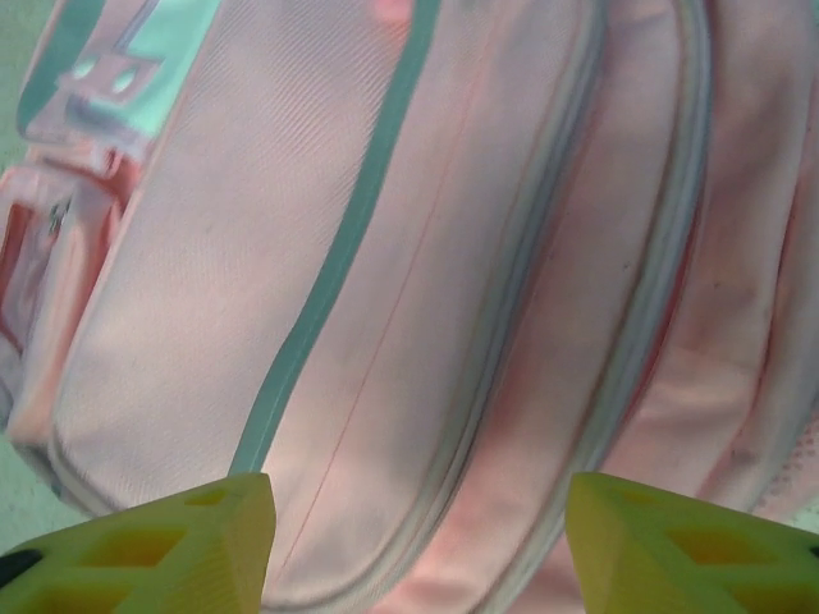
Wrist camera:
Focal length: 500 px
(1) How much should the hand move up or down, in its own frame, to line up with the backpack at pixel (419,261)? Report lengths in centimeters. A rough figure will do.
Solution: 2 centimeters up
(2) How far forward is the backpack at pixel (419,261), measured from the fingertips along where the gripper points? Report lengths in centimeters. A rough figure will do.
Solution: 6 centimeters
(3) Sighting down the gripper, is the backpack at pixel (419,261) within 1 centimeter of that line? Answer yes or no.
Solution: no
